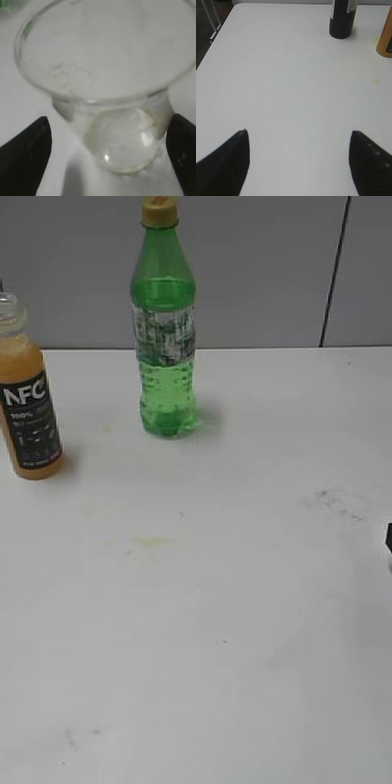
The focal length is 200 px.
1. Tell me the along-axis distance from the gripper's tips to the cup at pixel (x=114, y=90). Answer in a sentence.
The cup at pixel (x=114, y=90) lies ahead of the gripper tips, along the gripper axis, by 61 mm.
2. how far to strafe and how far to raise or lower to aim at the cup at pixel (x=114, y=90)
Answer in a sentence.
Aligning the claw with the cup at pixel (x=114, y=90) in the tool frame takes 6 mm right and 0 mm up.
